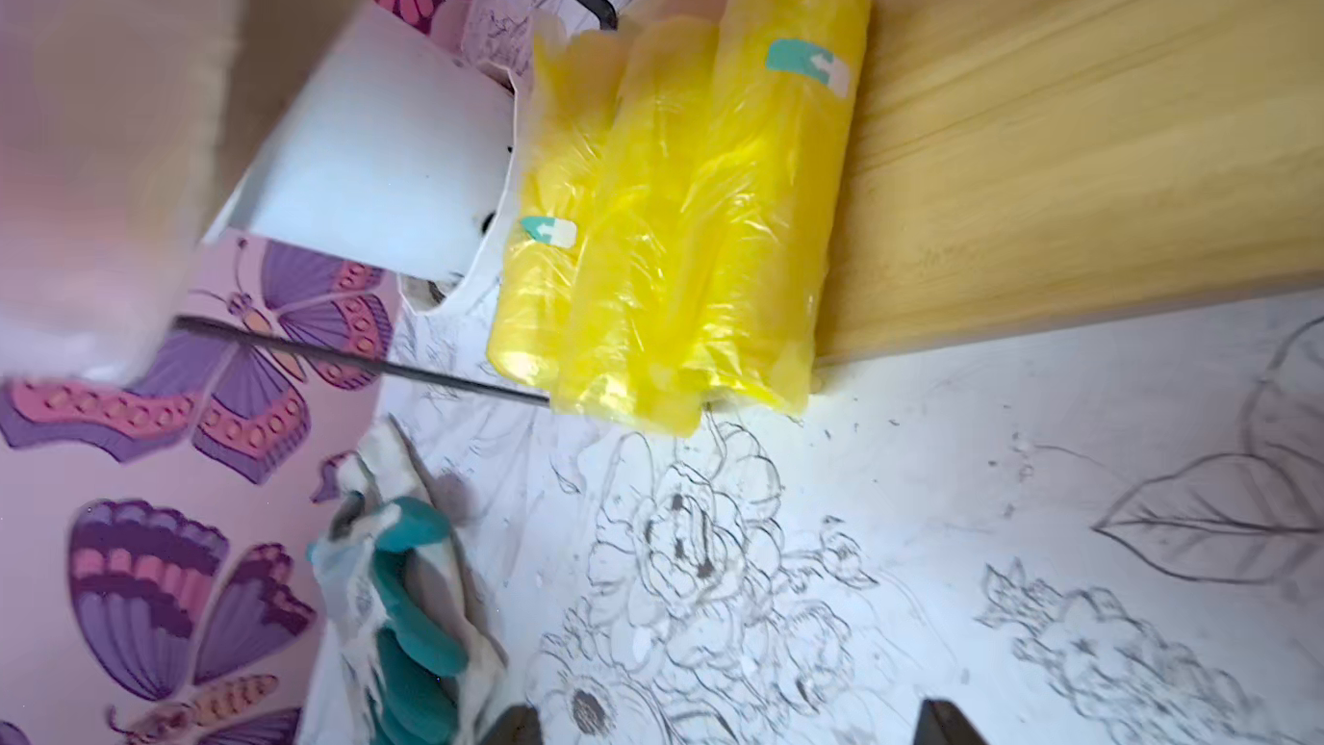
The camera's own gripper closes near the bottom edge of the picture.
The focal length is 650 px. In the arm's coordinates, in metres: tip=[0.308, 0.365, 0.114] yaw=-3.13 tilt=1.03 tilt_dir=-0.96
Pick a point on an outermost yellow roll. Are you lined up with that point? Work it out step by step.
Outermost yellow roll: at (796, 16)
Going straight down, the gripper lands at: (1004, 690)
Error right in the picture ≈ -0.018 m
Error up in the picture ≈ 0.175 m
Picture right, in the arm's axes = (cos(yaw), sin(yaw)) = (cos(-3.13), sin(-3.13)) = (-1.000, -0.012)
Picture up, in the arm's axes = (-sin(yaw), cos(yaw)) = (0.012, -1.000)
Move = error right * picture right + error up * picture up = -0.018 * (-1.000, -0.012) + 0.175 * (0.012, -1.000) = (0.020, -0.175) m
New position = tip + move = (0.308, 0.365) + (0.020, -0.175) = (0.328, 0.190) m
Distance to move = sqrt(0.020^2 + (-0.175)^2) = 0.176 m
Lined up (within 0.02 m)? 0.176 >= 0.02, so no
